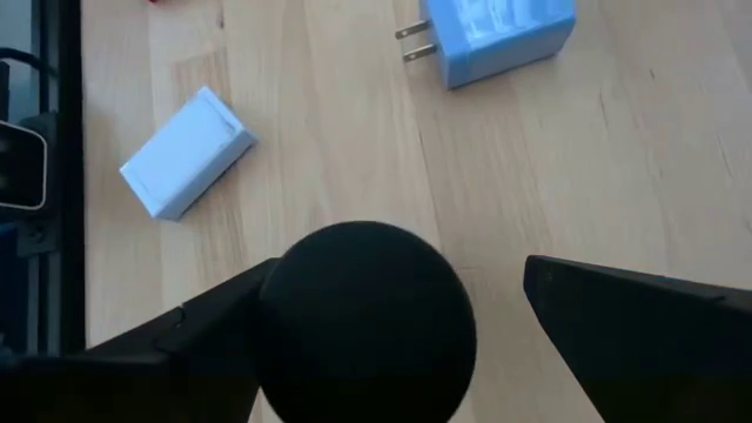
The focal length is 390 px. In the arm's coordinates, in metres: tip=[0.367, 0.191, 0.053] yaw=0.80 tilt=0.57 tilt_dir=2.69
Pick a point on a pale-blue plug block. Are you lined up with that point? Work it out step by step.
Pale-blue plug block: pixel (499, 34)
Going straight down, the gripper lands at: (411, 275)
Offset right in the image ≈ 0.033 m
Offset up in the image ≈ 0.098 m
Image right, in the arm's axes = (cos(yaw), sin(yaw)) = (cos(0.80), sin(0.80)) = (0.697, 0.717)
Image up, in the arm's axes = (-sin(yaw), cos(yaw)) = (-0.717, 0.697)
Move = offset right · image right + offset up · image up = 0.033 · (0.697, 0.717) + 0.098 · (-0.717, 0.697) = (-0.047, 0.092) m
Goal = tip + move = (0.367, 0.191) + (-0.047, 0.092) = (0.320, 0.283) m
Length of the move = √((-0.047)² + 0.092²) = 0.103 m
Lined up (within 0.02 m)? 0.103 ≥ 0.02, so no
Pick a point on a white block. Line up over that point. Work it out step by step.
White block: pixel (186, 153)
Going straight down, the gripper lands at: (411, 275)
Offset right in the image ≈ -0.112 m
Offset up in the image ≈ 0.057 m
Image right, in the arm's axes = (cos(yaw), sin(yaw)) = (cos(0.80), sin(0.80)) = (0.697, 0.717)
Image up, in the arm's axes = (-sin(yaw), cos(yaw)) = (-0.717, 0.697)
Move = offset right · image right + offset up · image up = -0.112 · (0.697, 0.717) + 0.057 · (-0.717, 0.697) = (-0.119, -0.041) m
Goal = tip + move = (0.367, 0.191) + (-0.119, -0.041) = (0.248, 0.150) m
Length of the move = √((-0.119)² + (-0.041)²) = 0.126 m
Lined up already (within 0.02 m)? 0.126 ≥ 0.02, so no
